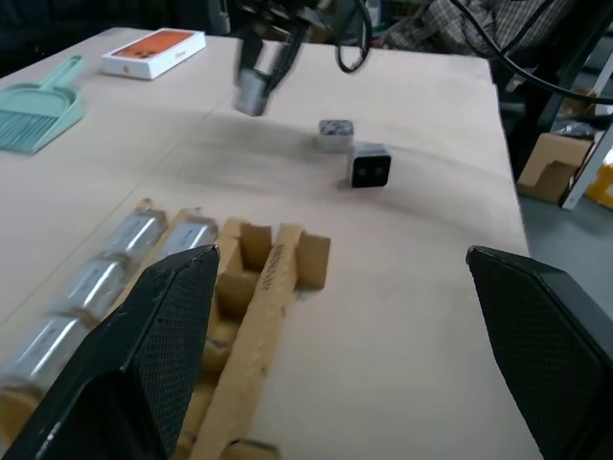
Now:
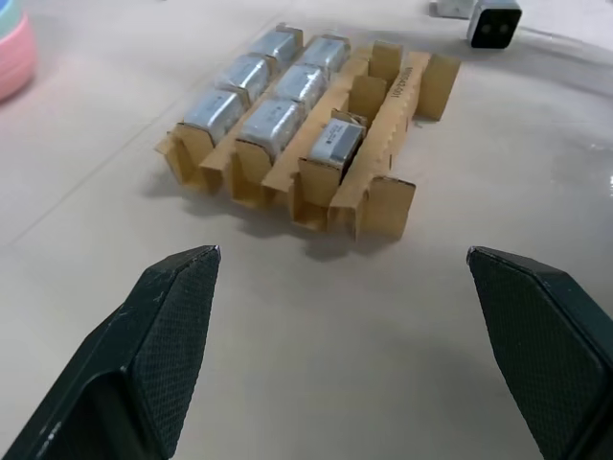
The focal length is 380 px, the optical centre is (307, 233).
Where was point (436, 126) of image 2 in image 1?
[320, 294]
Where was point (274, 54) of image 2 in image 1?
[129, 249]
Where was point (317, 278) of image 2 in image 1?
out of view
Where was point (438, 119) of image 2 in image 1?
[321, 287]
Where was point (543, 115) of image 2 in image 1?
[427, 266]
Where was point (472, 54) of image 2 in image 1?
[354, 193]
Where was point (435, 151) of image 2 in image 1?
[320, 334]
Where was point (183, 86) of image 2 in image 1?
[38, 275]
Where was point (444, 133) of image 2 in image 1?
[329, 306]
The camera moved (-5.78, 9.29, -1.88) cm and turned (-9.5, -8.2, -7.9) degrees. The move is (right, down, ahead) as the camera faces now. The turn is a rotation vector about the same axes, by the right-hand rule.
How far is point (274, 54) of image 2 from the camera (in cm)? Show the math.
In image 1: (129, 249)
Lens distortion: small
Without the rotation = (129, 249) rotated by (9.5, 8.2, 7.9) degrees = (194, 167)
Disparity in y = 167 - 54 = 113 px
Pixels from centre = 167 - 233 = -66 px
Depth = (focal length * move down - pixels from centre * move ahead) / disparity = (380 * 9.29 - (-66) * (-1.88)) / 113 = (3530.2 - 124.08) / 113 = 3406.12 / 113 = 30.1 cm
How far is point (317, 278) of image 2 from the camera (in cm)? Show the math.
In image 1: out of view, so can't triangulate
Estimated depth ≈ 22.3 cm
